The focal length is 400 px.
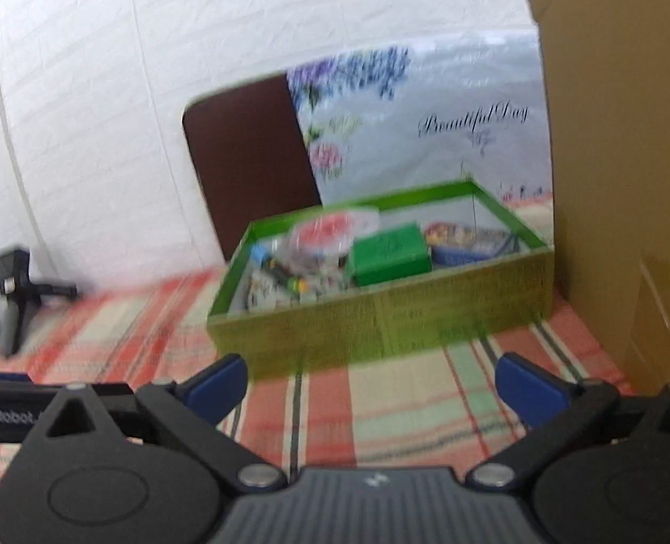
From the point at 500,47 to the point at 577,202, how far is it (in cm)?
34.4

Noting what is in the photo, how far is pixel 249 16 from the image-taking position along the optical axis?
46.8cm

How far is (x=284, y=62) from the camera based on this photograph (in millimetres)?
499

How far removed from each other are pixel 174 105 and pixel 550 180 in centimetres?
58.8

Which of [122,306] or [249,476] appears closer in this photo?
[249,476]

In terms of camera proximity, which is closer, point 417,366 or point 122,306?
point 417,366

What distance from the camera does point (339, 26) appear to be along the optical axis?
478 mm

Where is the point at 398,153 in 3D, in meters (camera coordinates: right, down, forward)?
(0.087, -0.166, 0.531)

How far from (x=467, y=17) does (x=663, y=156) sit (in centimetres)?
45.7

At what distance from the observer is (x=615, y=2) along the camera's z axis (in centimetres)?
12.9

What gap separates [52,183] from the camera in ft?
1.829

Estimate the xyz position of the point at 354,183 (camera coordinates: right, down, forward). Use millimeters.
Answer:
(26, -125, 548)

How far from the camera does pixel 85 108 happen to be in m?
0.509

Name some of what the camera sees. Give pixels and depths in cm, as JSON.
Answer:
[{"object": "blue printed pack", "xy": [466, 239], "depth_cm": 34.8}]

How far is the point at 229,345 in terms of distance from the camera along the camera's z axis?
0.995 ft

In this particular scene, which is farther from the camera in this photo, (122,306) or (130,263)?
(130,263)

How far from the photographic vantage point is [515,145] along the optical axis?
0.522m

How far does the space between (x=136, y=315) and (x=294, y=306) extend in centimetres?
33.4
